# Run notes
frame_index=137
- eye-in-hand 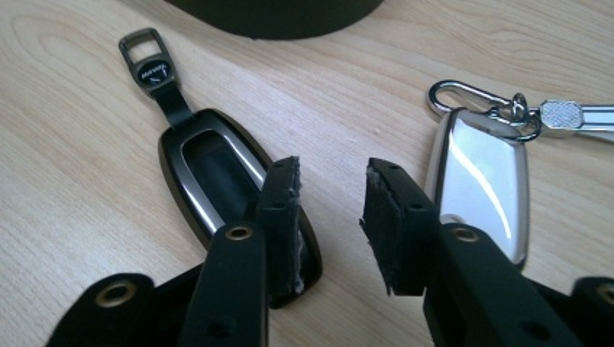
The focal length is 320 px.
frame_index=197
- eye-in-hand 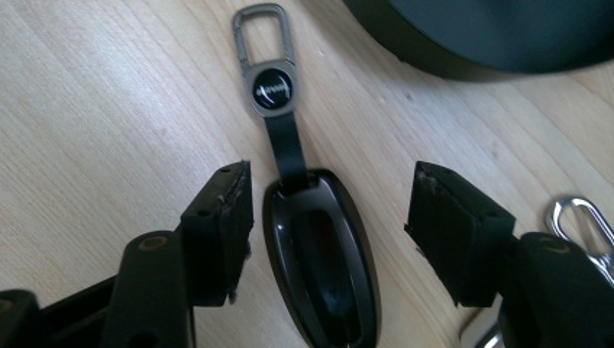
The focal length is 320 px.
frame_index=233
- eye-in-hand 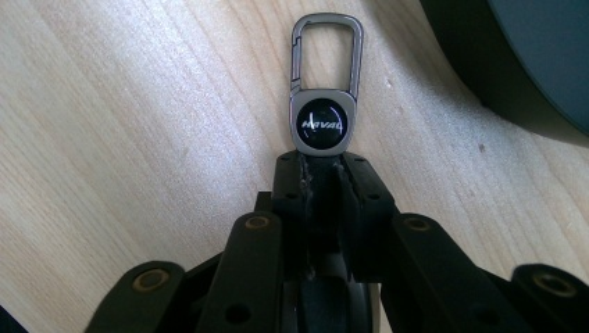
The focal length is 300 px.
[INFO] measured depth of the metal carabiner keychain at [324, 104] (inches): 3.2
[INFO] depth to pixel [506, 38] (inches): 2.6
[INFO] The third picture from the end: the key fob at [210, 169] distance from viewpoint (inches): 5.0
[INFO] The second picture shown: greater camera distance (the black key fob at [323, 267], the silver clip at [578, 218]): silver clip
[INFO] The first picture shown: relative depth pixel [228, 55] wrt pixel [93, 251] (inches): 1.5
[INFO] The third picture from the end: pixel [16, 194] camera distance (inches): 5.3
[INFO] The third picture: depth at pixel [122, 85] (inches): 3.9
